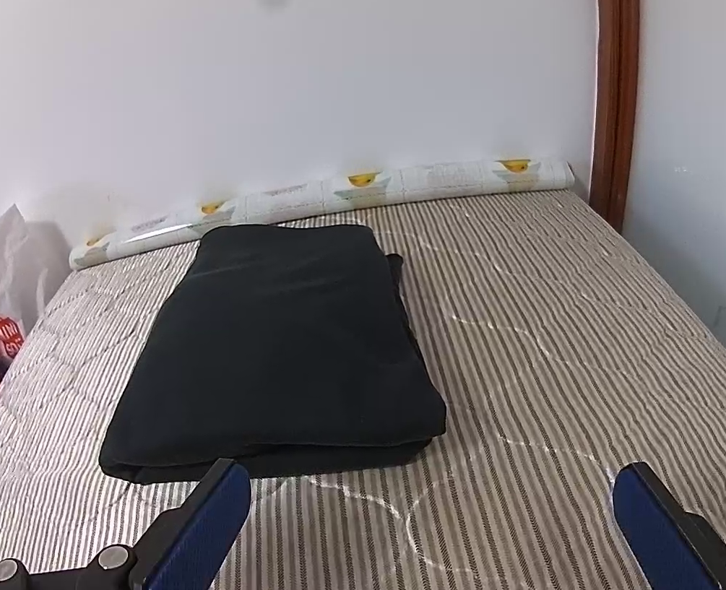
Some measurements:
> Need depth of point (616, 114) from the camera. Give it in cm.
64.2 cm.
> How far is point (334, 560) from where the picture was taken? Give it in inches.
10.3 in.
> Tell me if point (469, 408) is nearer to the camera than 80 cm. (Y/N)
Y.
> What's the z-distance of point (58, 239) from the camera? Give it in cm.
74.5 cm.
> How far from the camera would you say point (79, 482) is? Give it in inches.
13.2 in.
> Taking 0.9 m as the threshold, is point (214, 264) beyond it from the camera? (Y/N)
N.
